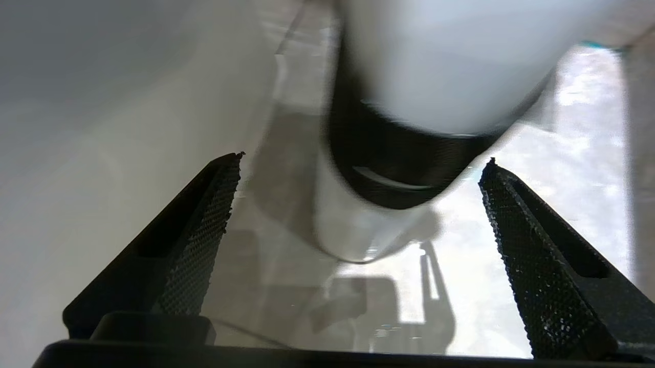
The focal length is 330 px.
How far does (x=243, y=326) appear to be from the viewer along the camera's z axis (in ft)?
0.691

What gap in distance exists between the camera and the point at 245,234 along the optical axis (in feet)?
0.757

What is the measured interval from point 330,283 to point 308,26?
0.854 ft

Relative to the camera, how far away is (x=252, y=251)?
22.7cm

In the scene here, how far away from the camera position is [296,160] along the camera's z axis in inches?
9.97

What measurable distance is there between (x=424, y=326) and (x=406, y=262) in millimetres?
43

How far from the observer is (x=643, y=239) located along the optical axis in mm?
236

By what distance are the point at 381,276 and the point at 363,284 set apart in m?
0.014

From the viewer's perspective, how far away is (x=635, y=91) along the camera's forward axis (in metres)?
0.286

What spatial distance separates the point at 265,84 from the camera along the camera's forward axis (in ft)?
0.914

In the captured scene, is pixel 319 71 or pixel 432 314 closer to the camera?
pixel 432 314

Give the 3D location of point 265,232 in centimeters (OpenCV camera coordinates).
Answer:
(-4.4, 3.3, 23.2)

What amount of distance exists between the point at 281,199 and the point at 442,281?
127mm

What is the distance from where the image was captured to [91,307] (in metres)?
0.064

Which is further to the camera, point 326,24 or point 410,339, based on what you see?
point 326,24

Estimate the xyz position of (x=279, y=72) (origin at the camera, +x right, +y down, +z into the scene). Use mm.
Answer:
(-44, -102, 295)

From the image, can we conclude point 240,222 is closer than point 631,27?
Yes

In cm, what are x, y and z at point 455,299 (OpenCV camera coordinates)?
(8.6, 7.7, 21.9)

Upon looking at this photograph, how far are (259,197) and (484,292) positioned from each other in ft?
0.561

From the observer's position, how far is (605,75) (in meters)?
0.291
